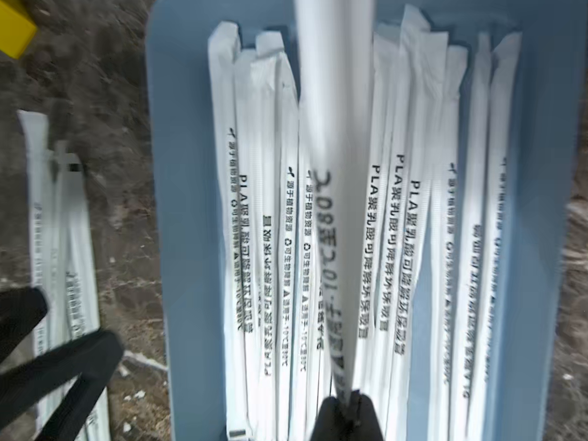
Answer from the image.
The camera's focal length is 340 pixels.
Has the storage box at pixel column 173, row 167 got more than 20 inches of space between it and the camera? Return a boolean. False
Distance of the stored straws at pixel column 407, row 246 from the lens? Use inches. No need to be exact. 7 inches.
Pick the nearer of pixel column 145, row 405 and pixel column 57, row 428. Pixel column 57, row 428.
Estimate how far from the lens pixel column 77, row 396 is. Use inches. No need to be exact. 6 inches.
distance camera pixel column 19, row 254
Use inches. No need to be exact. 11 inches.
